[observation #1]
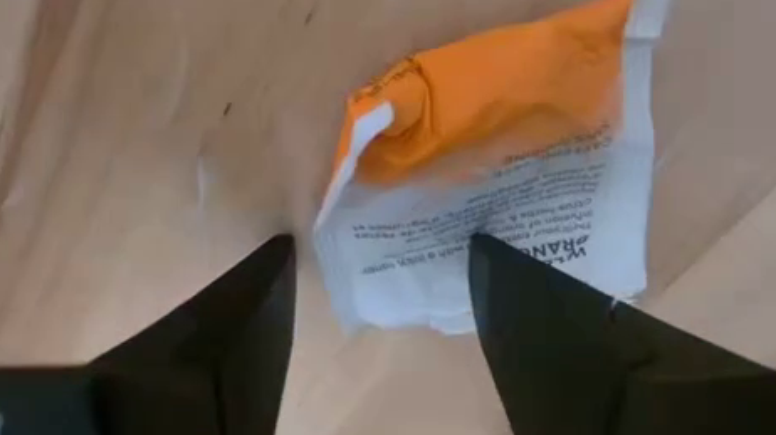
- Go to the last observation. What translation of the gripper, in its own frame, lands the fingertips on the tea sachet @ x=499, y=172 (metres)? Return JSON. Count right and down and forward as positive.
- {"right_m": 0.019, "down_m": -0.022, "forward_m": -0.007}
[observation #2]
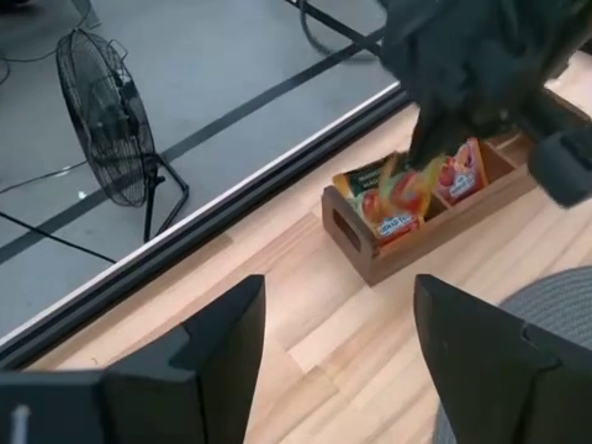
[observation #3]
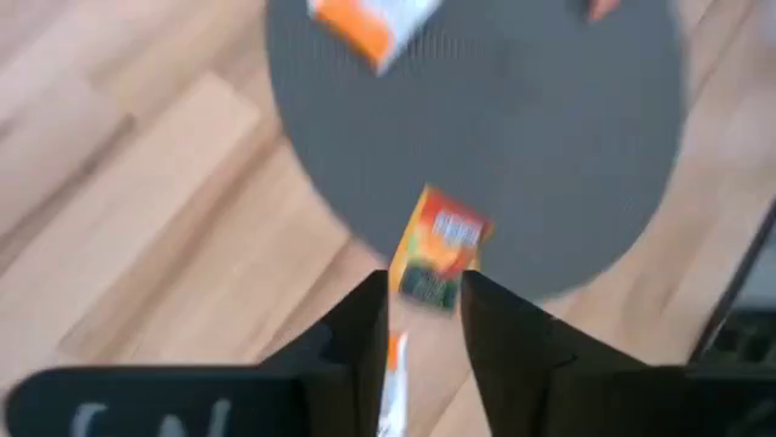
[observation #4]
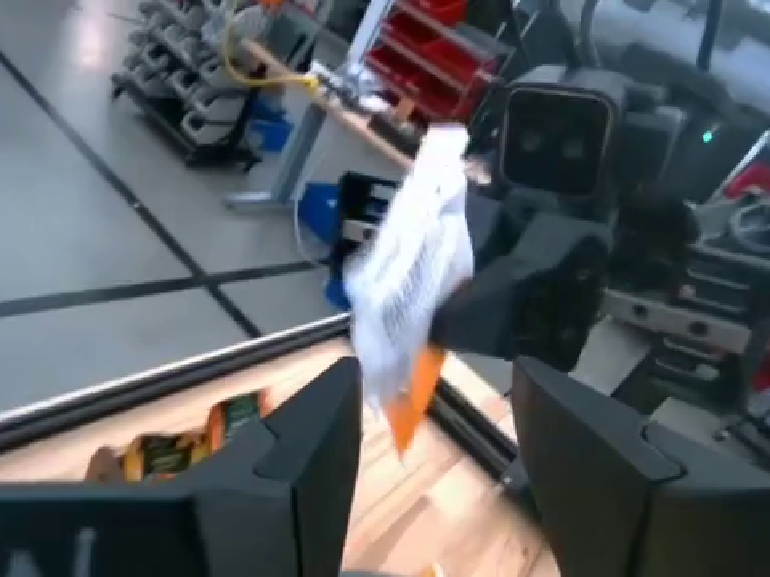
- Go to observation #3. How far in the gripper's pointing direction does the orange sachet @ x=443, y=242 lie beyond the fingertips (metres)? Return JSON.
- {"result_m": 0.158}
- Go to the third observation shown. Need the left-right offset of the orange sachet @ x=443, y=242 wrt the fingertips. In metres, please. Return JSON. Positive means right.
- {"right_m": 0.026}
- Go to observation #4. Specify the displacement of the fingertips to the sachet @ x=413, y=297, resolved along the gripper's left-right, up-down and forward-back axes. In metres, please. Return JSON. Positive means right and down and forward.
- {"right_m": -0.005, "down_m": -0.010, "forward_m": 0.025}
